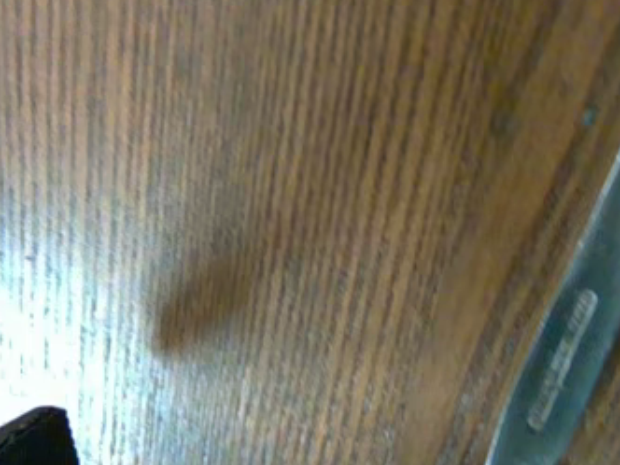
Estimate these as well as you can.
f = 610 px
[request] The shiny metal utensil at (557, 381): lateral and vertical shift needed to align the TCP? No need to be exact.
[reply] Right: 0.03 m; up: 0.01 m
